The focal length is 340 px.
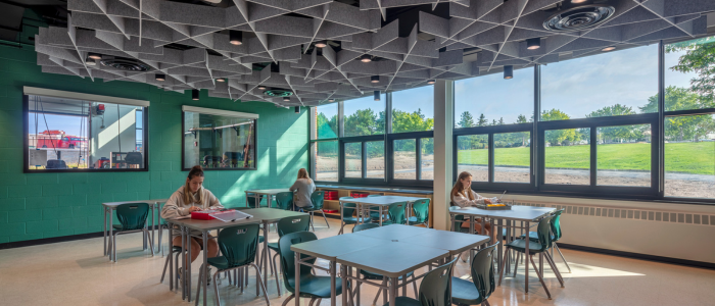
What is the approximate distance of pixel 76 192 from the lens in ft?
21.1

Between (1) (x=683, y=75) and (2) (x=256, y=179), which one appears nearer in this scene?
(1) (x=683, y=75)

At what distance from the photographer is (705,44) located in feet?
15.7

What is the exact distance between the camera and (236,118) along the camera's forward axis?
8.84m

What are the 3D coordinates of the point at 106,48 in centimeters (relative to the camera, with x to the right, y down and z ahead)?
(-322, -135, 435)

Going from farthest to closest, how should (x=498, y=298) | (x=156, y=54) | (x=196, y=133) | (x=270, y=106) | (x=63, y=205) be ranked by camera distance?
(x=270, y=106), (x=196, y=133), (x=63, y=205), (x=156, y=54), (x=498, y=298)

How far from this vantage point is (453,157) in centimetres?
739

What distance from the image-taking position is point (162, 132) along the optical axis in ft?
24.6

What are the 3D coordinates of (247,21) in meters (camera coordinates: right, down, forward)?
(-1.17, -1.39, 3.59)

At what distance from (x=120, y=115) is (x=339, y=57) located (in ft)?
16.4

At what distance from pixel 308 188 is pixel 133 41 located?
409cm

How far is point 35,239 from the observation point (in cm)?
604

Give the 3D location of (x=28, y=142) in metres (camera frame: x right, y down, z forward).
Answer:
(-5.81, -0.19, 5.97)

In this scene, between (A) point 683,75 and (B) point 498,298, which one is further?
(A) point 683,75

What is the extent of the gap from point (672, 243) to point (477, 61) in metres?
3.80

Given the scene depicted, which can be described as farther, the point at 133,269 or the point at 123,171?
the point at 123,171

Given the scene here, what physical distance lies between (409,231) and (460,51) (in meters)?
3.02

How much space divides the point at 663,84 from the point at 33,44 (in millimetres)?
10401

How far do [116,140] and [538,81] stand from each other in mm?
8313

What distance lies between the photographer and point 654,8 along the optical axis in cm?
327

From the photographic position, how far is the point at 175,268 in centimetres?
418

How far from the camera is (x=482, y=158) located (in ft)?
22.9

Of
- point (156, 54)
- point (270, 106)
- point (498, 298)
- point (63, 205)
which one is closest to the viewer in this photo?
point (498, 298)
